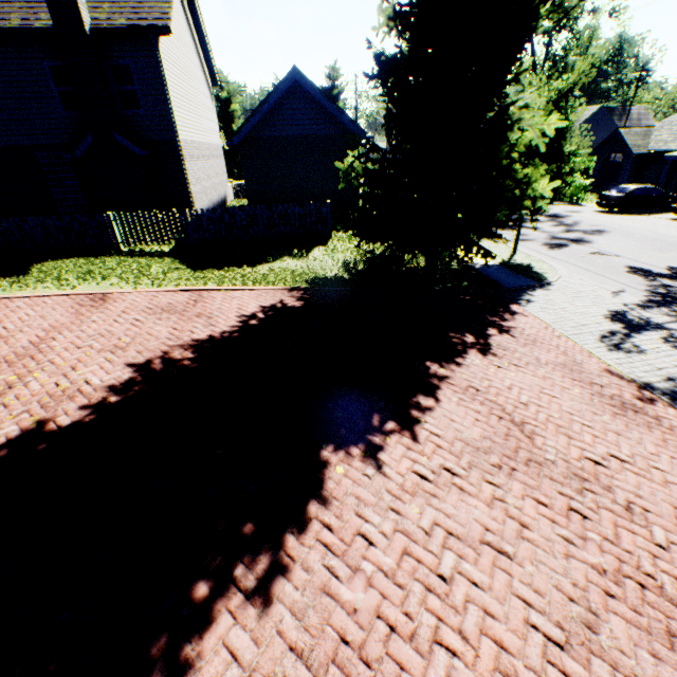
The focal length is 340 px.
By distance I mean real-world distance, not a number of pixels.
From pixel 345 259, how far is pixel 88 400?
9356mm

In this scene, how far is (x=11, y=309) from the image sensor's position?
8.27m

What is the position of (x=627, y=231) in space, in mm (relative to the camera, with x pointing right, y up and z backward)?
(15678, 5818, -18344)

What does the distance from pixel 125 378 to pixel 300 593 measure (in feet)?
15.1

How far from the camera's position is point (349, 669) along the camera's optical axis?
8.77 ft

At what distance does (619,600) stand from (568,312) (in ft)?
27.1

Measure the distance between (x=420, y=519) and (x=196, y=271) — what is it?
10.2 meters

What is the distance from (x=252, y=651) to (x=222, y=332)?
227 inches

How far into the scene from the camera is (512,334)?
849cm

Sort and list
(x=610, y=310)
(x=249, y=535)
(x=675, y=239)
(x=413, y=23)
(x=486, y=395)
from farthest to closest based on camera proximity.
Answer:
1. (x=675, y=239)
2. (x=610, y=310)
3. (x=413, y=23)
4. (x=486, y=395)
5. (x=249, y=535)

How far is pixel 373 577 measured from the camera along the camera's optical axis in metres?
3.28

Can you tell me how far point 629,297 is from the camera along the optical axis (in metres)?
10.5

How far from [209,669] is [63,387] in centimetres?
485

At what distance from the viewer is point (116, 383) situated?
18.7 ft

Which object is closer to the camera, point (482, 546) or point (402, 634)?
point (402, 634)

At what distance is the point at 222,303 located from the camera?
8961mm

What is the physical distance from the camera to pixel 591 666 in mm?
2811

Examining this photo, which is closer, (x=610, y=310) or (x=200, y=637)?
(x=200, y=637)

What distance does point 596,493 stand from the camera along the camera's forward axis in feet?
14.4

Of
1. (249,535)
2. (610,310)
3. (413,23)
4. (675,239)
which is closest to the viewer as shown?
(249,535)

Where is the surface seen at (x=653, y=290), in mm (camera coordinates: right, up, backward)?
(10241, 1566, -11016)

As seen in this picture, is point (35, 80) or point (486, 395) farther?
point (35, 80)

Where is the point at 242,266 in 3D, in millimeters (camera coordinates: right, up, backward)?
(-3380, 2559, -11953)
